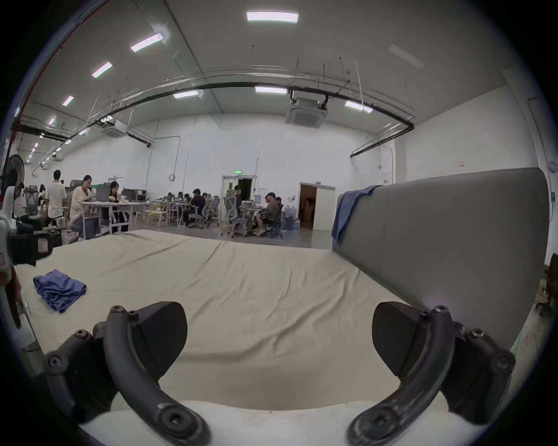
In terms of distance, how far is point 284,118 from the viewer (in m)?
6.955

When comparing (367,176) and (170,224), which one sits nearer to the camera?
(170,224)

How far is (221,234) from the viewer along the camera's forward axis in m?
4.350

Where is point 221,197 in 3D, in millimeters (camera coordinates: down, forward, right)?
(-1148, 7160, -2608)

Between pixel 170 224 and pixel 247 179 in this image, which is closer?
pixel 170 224

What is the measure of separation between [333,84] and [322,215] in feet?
17.965

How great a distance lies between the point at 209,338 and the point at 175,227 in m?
5.245

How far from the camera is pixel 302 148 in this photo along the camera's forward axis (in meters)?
7.142

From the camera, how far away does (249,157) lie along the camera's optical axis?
7.061m

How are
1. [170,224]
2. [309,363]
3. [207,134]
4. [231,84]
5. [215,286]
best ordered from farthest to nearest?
[207,134]
[170,224]
[231,84]
[215,286]
[309,363]

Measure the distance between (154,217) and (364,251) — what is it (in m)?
5.949

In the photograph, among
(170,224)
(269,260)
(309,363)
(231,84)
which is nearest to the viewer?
(309,363)

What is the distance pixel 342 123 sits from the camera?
682.5 cm

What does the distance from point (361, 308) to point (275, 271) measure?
467 mm

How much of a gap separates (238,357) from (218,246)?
1.012 m

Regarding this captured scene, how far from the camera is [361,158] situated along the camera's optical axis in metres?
7.299

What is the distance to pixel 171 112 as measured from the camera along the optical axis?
5.979 metres

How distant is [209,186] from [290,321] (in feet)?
25.045

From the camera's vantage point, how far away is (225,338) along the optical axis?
1.081ft

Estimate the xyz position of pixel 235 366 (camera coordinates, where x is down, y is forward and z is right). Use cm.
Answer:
(29.7, 25.0, -9.0)

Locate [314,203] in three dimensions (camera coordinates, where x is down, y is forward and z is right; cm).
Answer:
(-93.5, 755.3, 167.2)

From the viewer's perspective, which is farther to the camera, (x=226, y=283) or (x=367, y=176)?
(x=367, y=176)

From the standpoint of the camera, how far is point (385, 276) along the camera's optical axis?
66.3 centimetres
